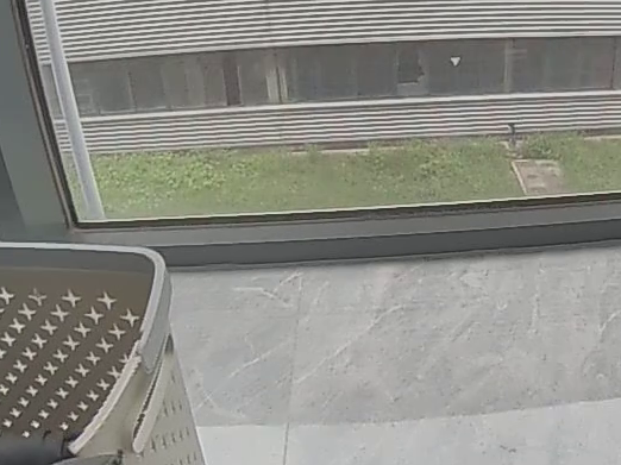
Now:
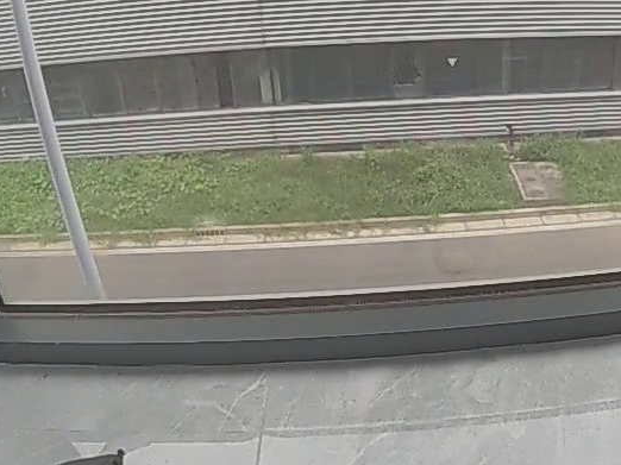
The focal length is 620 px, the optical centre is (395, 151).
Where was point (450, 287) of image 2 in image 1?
[447, 205]
